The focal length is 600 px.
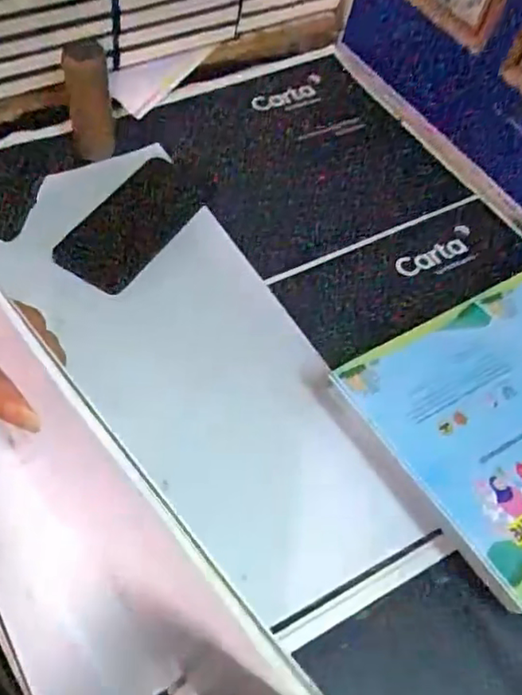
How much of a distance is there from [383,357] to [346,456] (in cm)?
8.9

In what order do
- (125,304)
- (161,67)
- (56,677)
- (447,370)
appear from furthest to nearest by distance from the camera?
(161,67)
(125,304)
(447,370)
(56,677)

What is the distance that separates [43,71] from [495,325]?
502 mm

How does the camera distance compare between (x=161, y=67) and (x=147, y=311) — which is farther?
(x=161, y=67)

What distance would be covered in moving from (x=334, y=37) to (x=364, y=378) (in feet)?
1.871

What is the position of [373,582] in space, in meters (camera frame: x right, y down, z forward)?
(0.081, 0.174, 0.432)

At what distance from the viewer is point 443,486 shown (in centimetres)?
43.6

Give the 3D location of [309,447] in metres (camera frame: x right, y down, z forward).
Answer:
(0.041, 0.091, 0.529)

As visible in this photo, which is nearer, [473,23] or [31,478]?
[31,478]

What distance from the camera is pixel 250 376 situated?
1.845 feet

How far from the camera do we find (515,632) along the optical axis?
433 mm

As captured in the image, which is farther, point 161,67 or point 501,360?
point 161,67

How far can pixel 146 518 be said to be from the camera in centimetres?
41.3

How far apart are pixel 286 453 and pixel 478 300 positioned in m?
0.211

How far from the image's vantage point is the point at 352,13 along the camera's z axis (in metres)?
0.834

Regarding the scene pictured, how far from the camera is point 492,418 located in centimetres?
47.8

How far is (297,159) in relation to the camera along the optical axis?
76.0cm

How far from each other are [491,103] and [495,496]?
1.552ft

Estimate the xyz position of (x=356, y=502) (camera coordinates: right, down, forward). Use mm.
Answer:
(77, 131, 494)

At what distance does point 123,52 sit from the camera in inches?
26.77

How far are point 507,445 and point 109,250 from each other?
14.70 inches

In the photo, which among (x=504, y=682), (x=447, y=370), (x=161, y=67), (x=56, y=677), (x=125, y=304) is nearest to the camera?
(x=56, y=677)

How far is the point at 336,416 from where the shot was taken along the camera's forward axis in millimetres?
529
